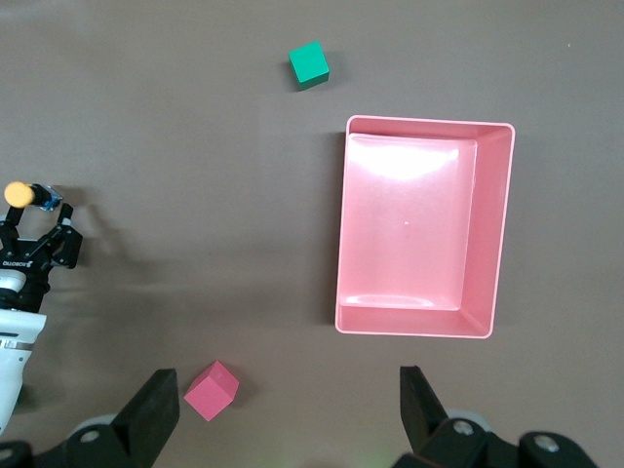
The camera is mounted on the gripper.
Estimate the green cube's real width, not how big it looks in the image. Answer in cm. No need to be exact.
5 centimeters.
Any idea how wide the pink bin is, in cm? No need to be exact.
25 centimeters.
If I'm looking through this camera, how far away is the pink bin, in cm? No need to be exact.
64 centimeters.
